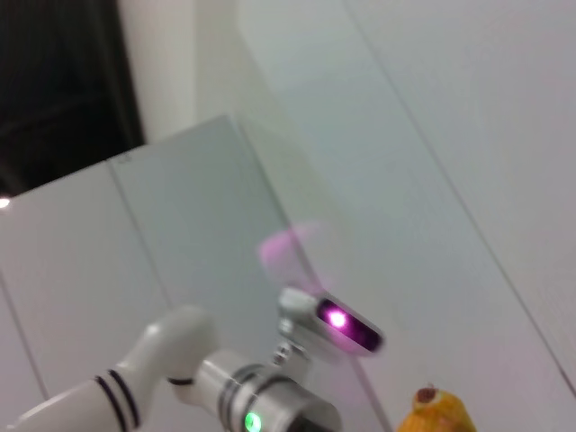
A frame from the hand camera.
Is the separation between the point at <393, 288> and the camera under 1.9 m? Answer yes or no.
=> Yes
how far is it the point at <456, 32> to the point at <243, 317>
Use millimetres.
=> About 928 mm
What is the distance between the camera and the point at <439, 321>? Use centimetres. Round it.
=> About 83 cm
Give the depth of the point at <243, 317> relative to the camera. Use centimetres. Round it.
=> About 134 cm
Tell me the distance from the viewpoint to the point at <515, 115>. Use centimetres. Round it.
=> About 54 cm
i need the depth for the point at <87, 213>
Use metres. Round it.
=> About 1.39 m
